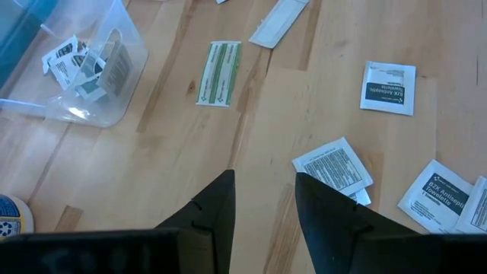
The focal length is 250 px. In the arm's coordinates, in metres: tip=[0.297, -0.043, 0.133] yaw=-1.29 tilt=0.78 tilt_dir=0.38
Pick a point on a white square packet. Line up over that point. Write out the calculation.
White square packet: at (434, 201)
Where the gripper would land: (270, 217)
Error right in the picture ≈ 0.141 m
Error up in the picture ≈ 0.010 m
Picture right, in the arm's axes = (cos(yaw), sin(yaw)) = (cos(-1.29), sin(-1.29)) = (0.277, -0.961)
Picture up, in the arm's axes = (-sin(yaw), cos(yaw)) = (0.961, 0.277)
Move = error right × picture right + error up × picture up = 0.141 × (0.277, -0.961) + 0.010 × (0.961, 0.277) = (0.049, -0.133) m
Target = tip + move = (0.297, -0.043) + (0.049, -0.133) = (0.346, -0.176) m
Distance to move = √(0.049² + (-0.133)²) = 0.142 m
Already lined up (within 0.02 m)? 0.142 ≥ 0.02, so no
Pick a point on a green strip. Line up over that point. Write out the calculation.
Green strip: at (217, 71)
Where the gripper would land: (270, 217)
Error right in the picture ≈ -0.056 m
Error up in the picture ≈ 0.166 m
Picture right, in the arm's axes = (cos(yaw), sin(yaw)) = (cos(-1.29), sin(-1.29)) = (0.277, -0.961)
Picture up, in the arm's axes = (-sin(yaw), cos(yaw)) = (0.961, 0.277)
Move = error right × picture right + error up × picture up = -0.056 × (0.277, -0.961) + 0.166 × (0.961, 0.277) = (0.144, 0.100) m
Target = tip + move = (0.297, -0.043) + (0.144, 0.100) = (0.441, 0.057) m
Distance to move = √(0.144² + 0.100²) = 0.175 m
Already lined up (within 0.02 m)? 0.175 ≥ 0.02, so no
